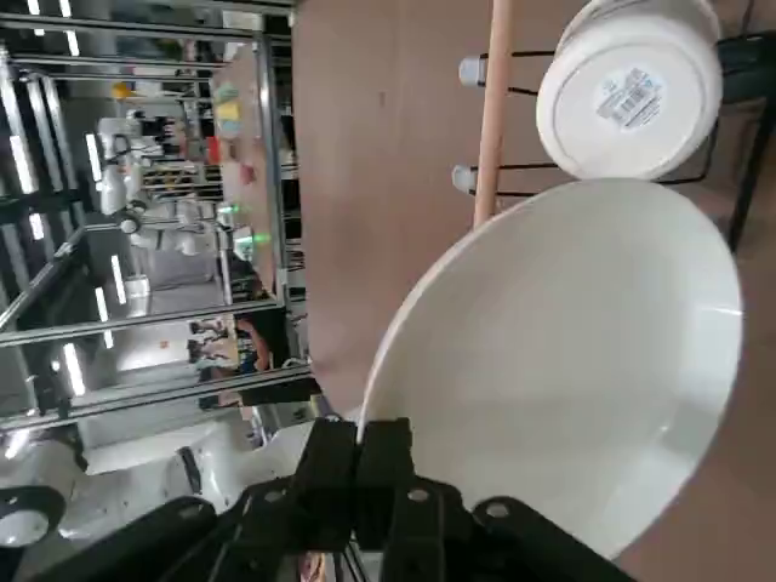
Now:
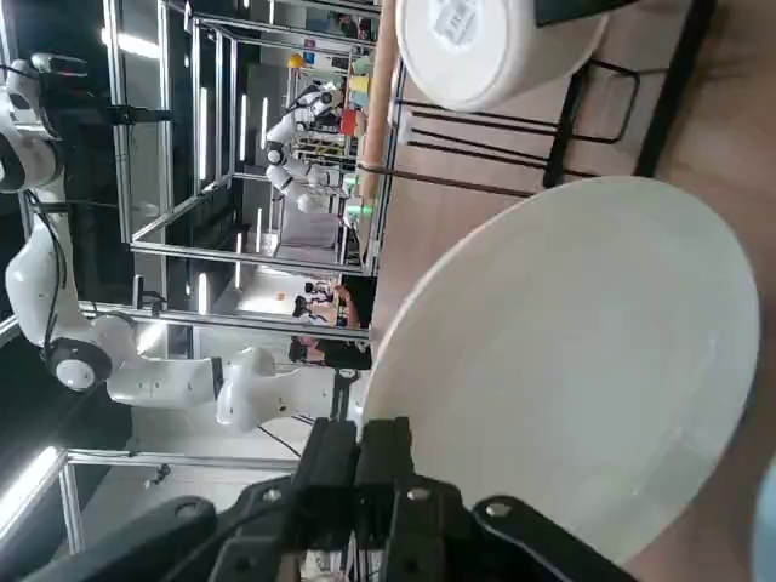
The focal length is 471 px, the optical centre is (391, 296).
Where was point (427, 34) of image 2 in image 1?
[587, 118]
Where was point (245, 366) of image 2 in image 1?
[220, 450]
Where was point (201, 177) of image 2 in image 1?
[39, 238]
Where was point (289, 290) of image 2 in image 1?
[171, 335]
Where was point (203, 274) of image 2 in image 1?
[69, 344]
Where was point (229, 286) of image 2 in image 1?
[100, 348]
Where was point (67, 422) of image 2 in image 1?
out of view
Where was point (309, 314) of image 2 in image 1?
[207, 356]
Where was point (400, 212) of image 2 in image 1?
[327, 240]
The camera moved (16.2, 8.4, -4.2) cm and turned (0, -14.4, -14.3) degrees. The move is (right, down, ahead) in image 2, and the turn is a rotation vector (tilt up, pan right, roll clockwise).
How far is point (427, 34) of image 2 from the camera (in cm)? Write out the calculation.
Match in image 1: (587, 118)
Lens distortion: small
With the camera's turn undone = (587, 118) rotated by (0, 14.4, 14.3) degrees = (793, 167)
Parallax in x = 793 − 427 = 366 px
Pixels from centre = 793 − 391 = 402 px
Depth = (focal length × move right − pixels from centre × move ahead) ÷ parallax = (471 × 16.2 − 402 × (-4.2)) ÷ 366 = (7630.2 − (-1688.4)) ÷ 366 = 9318.6 ÷ 366 = 25.5 cm
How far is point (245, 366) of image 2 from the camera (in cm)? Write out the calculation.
Match in image 1: (220, 450)
Lens distortion: small
With the camera's turn undone = (220, 450) rotated by (0, 14.4, 14.3) degrees = (314, 410)
Parallax in x = 314 − 245 = 69 px
Pixels from centre = 314 − 391 = -77 px
Depth = (focal length × move right − pixels from centre × move ahead) ÷ parallax = (471 × 16.2 − (-77) × (-4.2)) ÷ 69 = (7630.2 − 323.4) ÷ 69 = 7306.8 ÷ 69 = 105.9 cm
